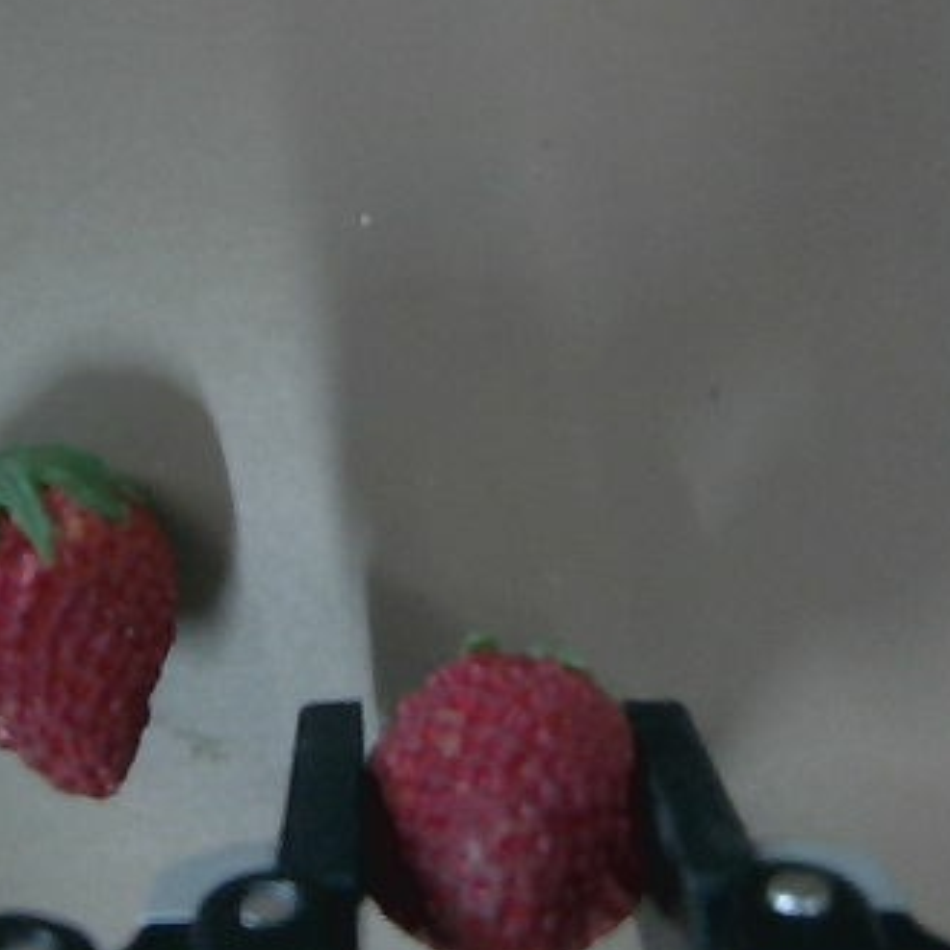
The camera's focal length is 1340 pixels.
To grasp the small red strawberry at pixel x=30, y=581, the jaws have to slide left.
